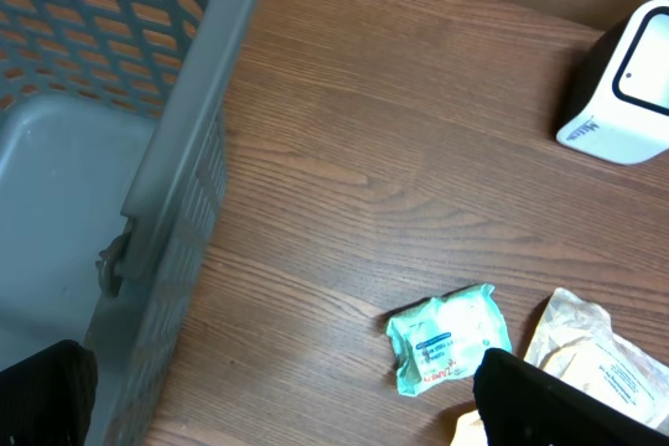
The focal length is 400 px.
If you measured the packet at (444,332) with a tape, what would you get along its longest side?
Answer: 105 mm.
In the real world, how wide is the packet at (444,332)?
Answer: 74 mm.
Tell me how far into the scene the packet at (444,332) sits, measured from the camera.
Answer: 366 mm.
